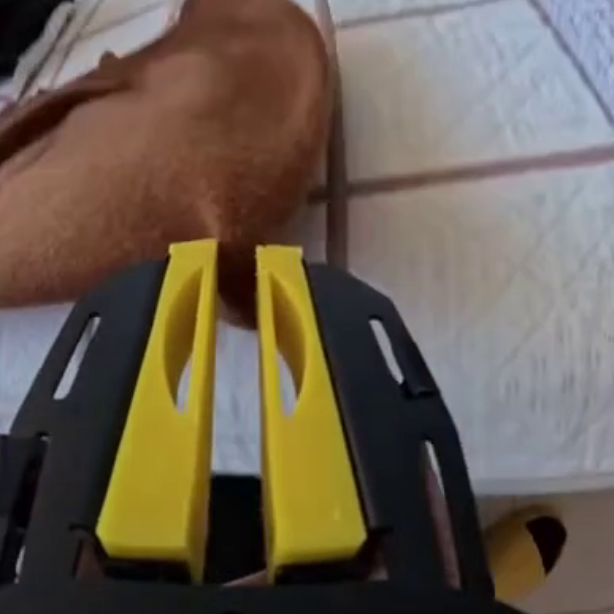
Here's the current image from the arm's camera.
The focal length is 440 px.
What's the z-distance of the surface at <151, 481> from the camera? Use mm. 64 mm
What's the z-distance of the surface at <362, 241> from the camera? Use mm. 259 mm
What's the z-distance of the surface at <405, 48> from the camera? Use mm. 317 mm
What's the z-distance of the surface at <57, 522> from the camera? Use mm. 56 mm
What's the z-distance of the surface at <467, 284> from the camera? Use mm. 230 mm
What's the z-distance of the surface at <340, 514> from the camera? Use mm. 65 mm
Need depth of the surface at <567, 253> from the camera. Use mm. 216 mm
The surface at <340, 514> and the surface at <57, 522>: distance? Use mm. 44 mm
